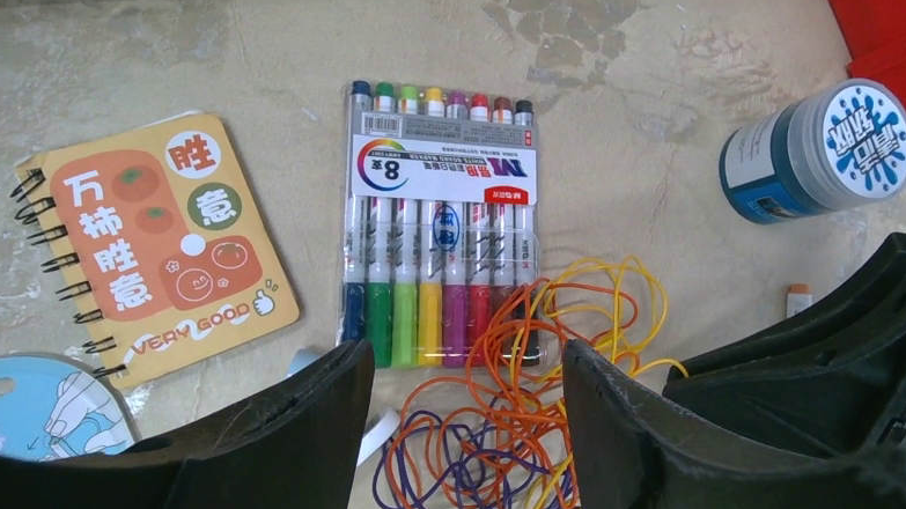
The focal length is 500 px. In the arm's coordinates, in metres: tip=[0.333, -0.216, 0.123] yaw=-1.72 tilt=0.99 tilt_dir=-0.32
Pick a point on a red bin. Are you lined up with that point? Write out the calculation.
Red bin: pixel (905, 22)
Going straight down, the gripper lands at: (424, 344)
Gap right in the image ~ 0.285 m
Gap up in the image ~ 0.196 m
Image right, in the arm's axes = (cos(yaw), sin(yaw)) = (cos(-1.72), sin(-1.72)) = (-0.149, -0.989)
Image up, in the arm's axes = (-sin(yaw), cos(yaw)) = (0.989, -0.149)
Move = gap right * image right + gap up * image up = 0.285 * (-0.149, -0.989) + 0.196 * (0.989, -0.149) = (0.151, -0.311) m
New position = tip + move = (0.333, -0.216) + (0.151, -0.311) = (0.484, -0.527) m
Distance to move = sqrt(0.151**2 + (-0.311)**2) = 0.346 m
Lined up (within 0.02 m)? 0.346 >= 0.02, so no
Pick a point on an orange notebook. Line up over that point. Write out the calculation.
Orange notebook: pixel (135, 198)
Going straight down, the gripper lands at: (424, 344)
Gap right in the image ~ -0.127 m
Gap up in the image ~ 0.063 m
Image right, in the arm's axes = (cos(yaw), sin(yaw)) = (cos(-1.72), sin(-1.72)) = (-0.149, -0.989)
Image up, in the arm's axes = (-sin(yaw), cos(yaw)) = (0.989, -0.149)
Move = gap right * image right + gap up * image up = -0.127 * (-0.149, -0.989) + 0.063 * (0.989, -0.149) = (0.081, 0.116) m
New position = tip + move = (0.333, -0.216) + (0.081, 0.116) = (0.414, -0.100) m
Distance to move = sqrt(0.081**2 + 0.116**2) = 0.141 m
Lined up before moving (within 0.02 m)? 0.141 >= 0.02, so no
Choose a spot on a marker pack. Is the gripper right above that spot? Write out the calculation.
Marker pack: pixel (442, 144)
Going straight down, the gripper lands at: (424, 344)
Gap right in the image ~ 0.006 m
Gap up in the image ~ 0.099 m
Image right, in the arm's axes = (cos(yaw), sin(yaw)) = (cos(-1.72), sin(-1.72)) = (-0.149, -0.989)
Image up, in the arm's axes = (-sin(yaw), cos(yaw)) = (0.989, -0.149)
Move = gap right * image right + gap up * image up = 0.006 * (-0.149, -0.989) + 0.099 * (0.989, -0.149) = (0.097, -0.021) m
New position = tip + move = (0.333, -0.216) + (0.097, -0.021) = (0.430, -0.237) m
Distance to move = sqrt(0.097**2 + (-0.021)**2) = 0.099 m
Lined up (within 0.02 m)? 0.099 >= 0.02, so no
